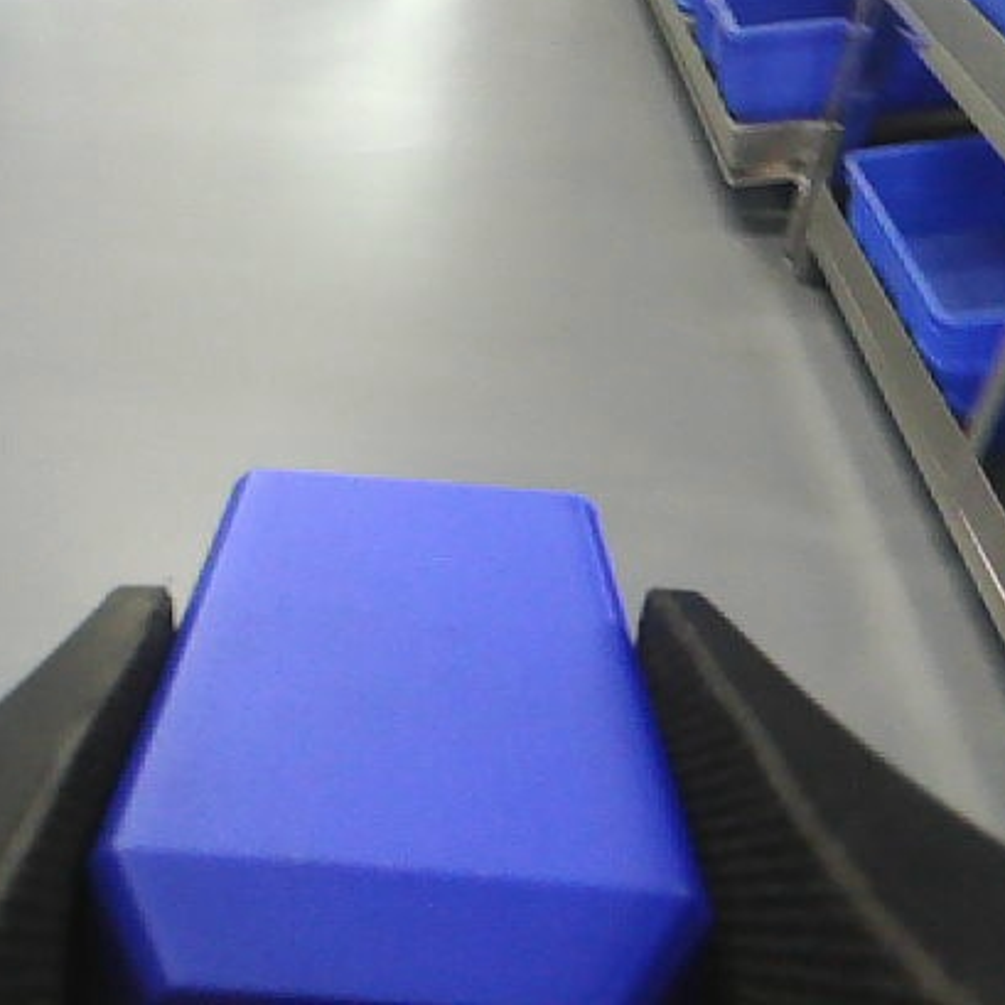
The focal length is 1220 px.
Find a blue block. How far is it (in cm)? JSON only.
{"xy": [399, 794], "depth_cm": 10.1}
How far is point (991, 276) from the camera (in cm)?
175.1
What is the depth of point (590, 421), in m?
1.739
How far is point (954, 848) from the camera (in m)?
0.079
